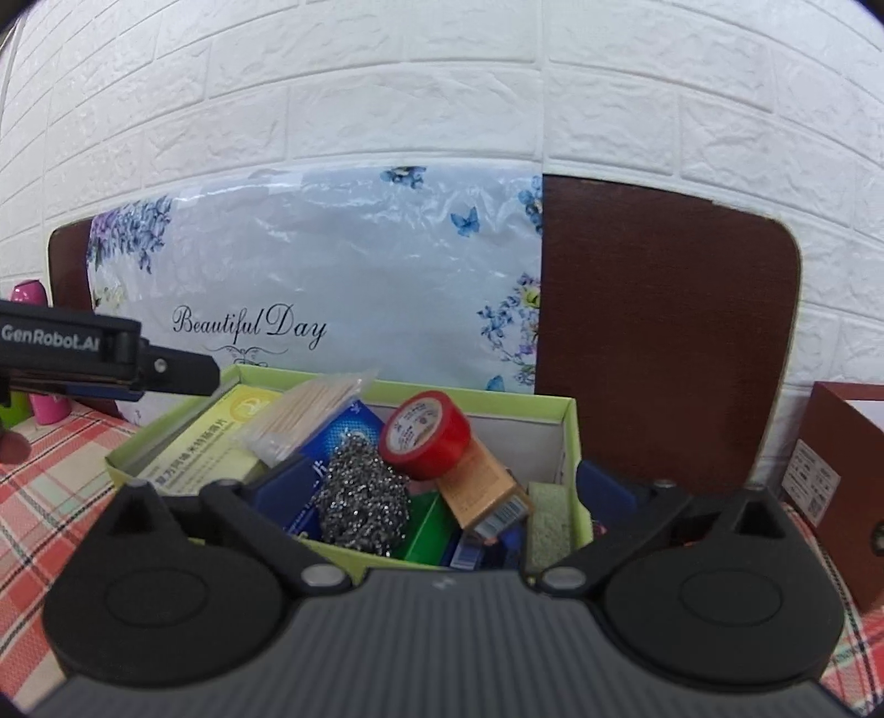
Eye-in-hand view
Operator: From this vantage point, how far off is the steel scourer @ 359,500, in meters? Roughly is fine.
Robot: around 0.18 m
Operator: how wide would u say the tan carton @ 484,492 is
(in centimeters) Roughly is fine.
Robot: around 3 cm
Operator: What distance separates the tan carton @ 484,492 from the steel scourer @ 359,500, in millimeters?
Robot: around 57 mm
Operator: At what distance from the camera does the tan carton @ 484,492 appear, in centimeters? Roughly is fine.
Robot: around 18 cm
